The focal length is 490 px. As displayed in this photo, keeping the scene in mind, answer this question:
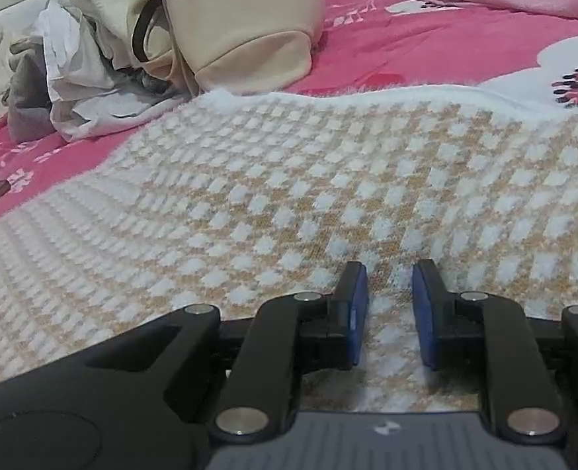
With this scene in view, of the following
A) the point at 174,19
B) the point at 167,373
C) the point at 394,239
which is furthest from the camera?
the point at 174,19

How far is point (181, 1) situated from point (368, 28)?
264mm

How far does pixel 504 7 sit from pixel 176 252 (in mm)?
547

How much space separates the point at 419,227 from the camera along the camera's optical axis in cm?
14.1

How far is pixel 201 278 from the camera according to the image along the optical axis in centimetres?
15.9

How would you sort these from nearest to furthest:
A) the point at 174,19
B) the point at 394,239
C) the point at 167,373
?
the point at 167,373 → the point at 394,239 → the point at 174,19

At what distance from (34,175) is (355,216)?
0.45 metres

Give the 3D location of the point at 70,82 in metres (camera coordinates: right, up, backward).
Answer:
(-0.273, 0.171, -0.539)

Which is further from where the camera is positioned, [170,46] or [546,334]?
[170,46]

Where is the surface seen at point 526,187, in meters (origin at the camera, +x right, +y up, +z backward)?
(0.070, 0.013, -0.134)

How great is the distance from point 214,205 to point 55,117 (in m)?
0.47

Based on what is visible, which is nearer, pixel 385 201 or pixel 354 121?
pixel 385 201

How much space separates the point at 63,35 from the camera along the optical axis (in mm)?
553

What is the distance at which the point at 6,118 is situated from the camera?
2.601 feet

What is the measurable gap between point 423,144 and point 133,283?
0.11 m

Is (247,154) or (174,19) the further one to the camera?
(174,19)

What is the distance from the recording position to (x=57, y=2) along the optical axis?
0.59m

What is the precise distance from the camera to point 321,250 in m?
0.15

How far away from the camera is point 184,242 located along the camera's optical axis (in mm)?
174

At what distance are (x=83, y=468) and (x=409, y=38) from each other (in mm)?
554

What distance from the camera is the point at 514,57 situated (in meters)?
0.39

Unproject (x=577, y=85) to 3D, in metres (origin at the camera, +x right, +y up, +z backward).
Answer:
(0.216, 0.110, -0.315)

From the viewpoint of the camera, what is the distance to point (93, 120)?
21.05 inches
